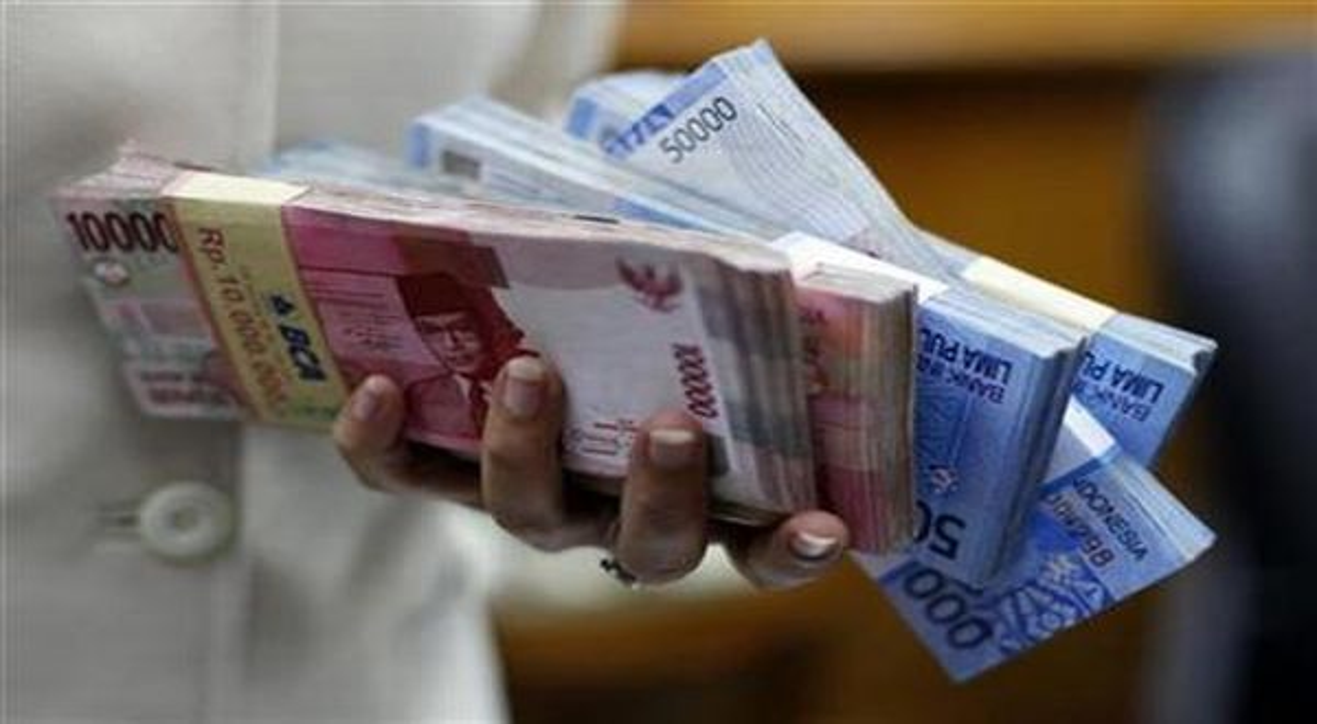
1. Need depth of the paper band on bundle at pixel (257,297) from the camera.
0.683 m
